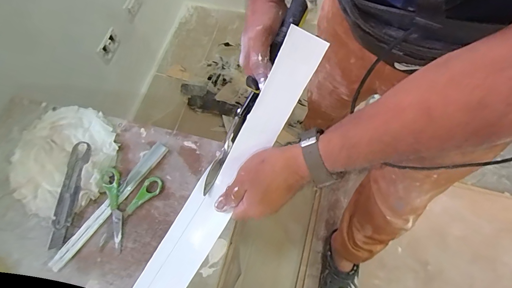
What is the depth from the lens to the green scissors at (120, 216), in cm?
44.1
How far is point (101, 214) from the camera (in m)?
0.441
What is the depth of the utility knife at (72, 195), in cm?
44.3
